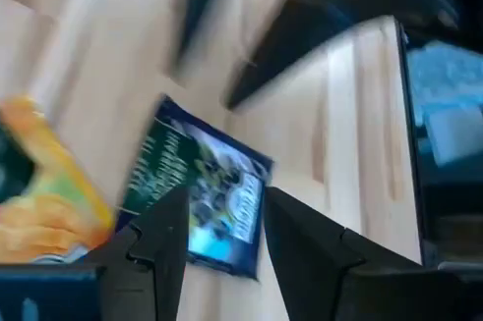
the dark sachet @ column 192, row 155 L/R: left
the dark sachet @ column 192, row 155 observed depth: 15 cm
